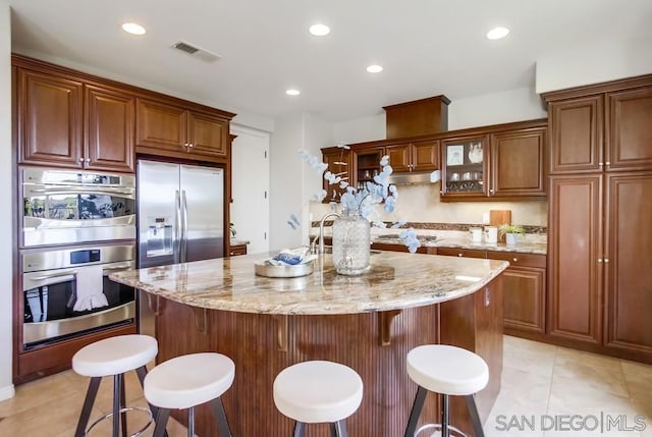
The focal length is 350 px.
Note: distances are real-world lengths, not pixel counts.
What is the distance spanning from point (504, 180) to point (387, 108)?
1742 millimetres

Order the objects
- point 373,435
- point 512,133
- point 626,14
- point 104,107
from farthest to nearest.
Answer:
1. point 512,133
2. point 104,107
3. point 626,14
4. point 373,435

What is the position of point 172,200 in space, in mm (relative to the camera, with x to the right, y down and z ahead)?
(-1514, -181, 3430)

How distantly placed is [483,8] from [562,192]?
1794mm

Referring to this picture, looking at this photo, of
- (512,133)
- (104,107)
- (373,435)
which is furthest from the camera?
(512,133)

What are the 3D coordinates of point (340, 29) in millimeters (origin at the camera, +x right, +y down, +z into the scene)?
(113, -1446, 2650)

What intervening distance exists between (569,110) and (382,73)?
1.74m

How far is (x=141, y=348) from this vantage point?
1.62 meters

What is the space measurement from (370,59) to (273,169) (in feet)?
8.32

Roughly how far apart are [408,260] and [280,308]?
136 cm

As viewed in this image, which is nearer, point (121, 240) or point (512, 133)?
point (121, 240)

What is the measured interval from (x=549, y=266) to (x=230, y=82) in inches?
145

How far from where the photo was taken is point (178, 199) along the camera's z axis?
3479mm

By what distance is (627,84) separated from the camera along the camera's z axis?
287cm

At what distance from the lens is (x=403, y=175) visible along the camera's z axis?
4469mm

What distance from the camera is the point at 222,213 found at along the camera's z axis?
3.89 m

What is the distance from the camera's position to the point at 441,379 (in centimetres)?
132

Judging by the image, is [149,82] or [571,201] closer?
[571,201]

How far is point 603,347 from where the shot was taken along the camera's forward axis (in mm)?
3002

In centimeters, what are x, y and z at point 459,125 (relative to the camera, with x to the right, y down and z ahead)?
(166, -115, 431)

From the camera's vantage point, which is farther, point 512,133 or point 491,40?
point 512,133

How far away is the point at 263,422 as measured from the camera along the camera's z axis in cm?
163

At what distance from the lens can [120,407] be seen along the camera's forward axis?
174cm
